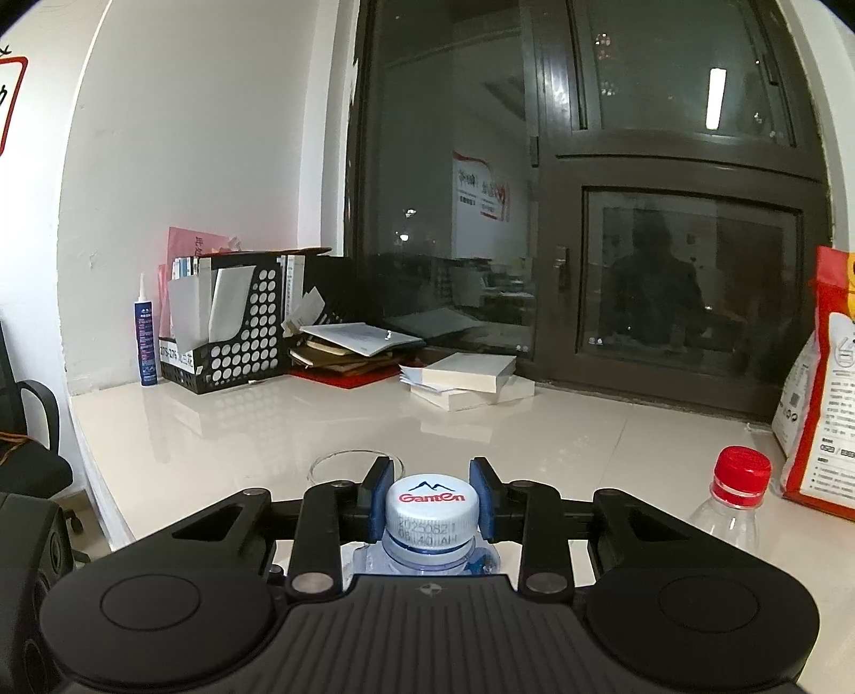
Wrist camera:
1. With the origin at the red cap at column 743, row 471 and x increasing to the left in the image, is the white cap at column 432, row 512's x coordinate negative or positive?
positive
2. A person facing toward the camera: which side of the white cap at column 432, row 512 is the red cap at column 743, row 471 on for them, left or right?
left
